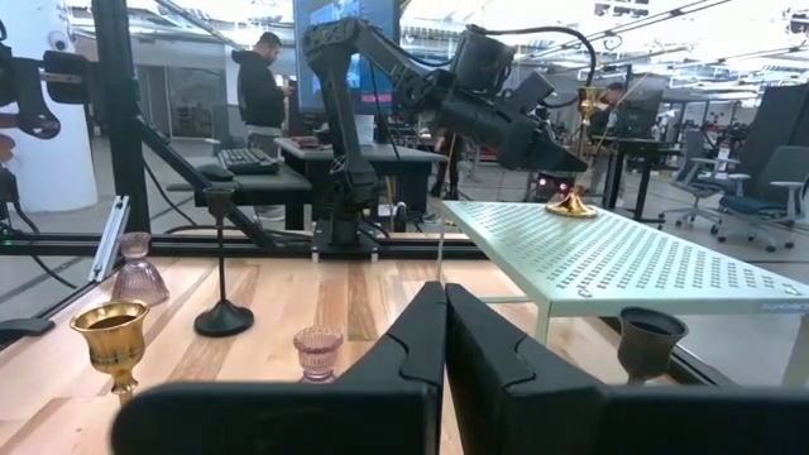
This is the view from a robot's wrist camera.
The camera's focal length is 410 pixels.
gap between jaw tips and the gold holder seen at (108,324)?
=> 7.8 inches
